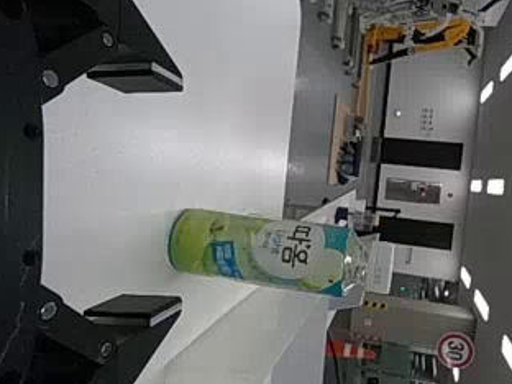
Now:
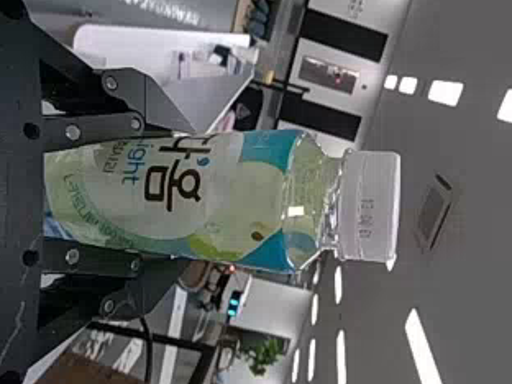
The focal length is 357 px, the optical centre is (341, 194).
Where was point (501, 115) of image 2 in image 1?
out of view
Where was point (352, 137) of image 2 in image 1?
[448, 246]
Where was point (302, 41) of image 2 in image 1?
[384, 166]
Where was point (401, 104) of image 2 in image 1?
[492, 206]
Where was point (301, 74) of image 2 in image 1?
[387, 195]
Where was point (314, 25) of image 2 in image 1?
[392, 150]
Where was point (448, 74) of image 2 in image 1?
out of view
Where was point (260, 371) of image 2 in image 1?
out of view
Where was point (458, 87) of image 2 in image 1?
out of view
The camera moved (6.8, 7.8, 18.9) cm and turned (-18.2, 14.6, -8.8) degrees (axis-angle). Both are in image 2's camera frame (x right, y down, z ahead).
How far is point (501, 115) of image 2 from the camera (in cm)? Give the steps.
Same point in image 1: out of view, so can't triangulate
Depth by eye ≈ 323.4 cm
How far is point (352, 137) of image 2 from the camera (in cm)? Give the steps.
Same point in image 1: (448, 246)
Lens distortion: small
Corrected for the turn = (448, 246) rotated by (18.2, -14.6, 8.8) degrees = (353, 140)
Disparity in y = 140 - 137 = 3 px, too small to triangulate
Depth by eye ≈ 1119.4 cm
